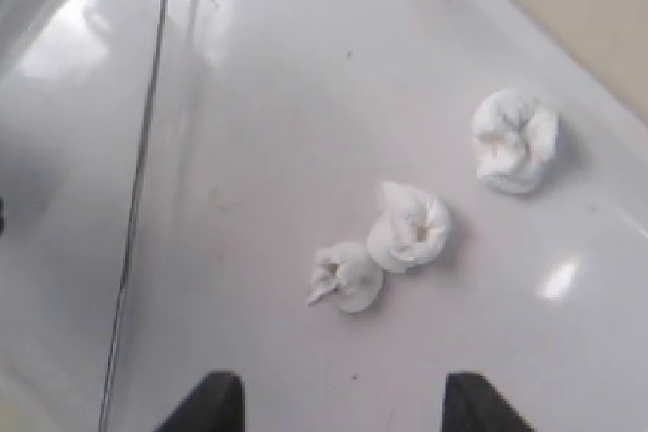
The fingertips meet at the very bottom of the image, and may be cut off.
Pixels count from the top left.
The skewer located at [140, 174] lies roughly 14.3 cm from the fingertips.
